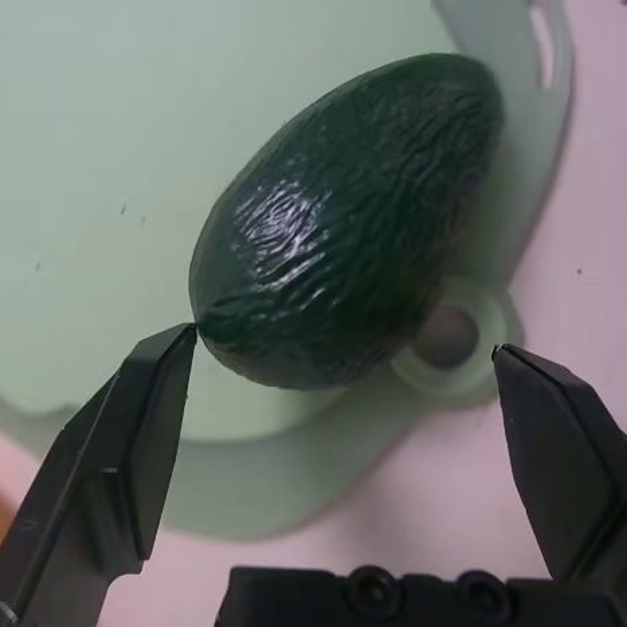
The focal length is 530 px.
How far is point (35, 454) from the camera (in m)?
0.205
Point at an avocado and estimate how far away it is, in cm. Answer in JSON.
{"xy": [322, 251], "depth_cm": 10.8}
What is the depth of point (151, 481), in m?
0.091
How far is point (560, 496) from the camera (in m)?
0.092
